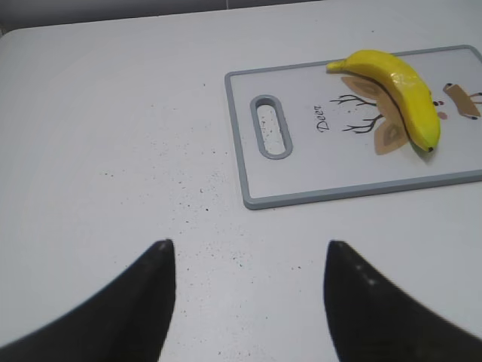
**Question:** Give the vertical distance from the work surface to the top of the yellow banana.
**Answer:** It reaches 4 centimetres.

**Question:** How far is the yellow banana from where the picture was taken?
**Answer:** 43 centimetres, roughly.

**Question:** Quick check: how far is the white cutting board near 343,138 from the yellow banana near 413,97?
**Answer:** 9 centimetres or so.

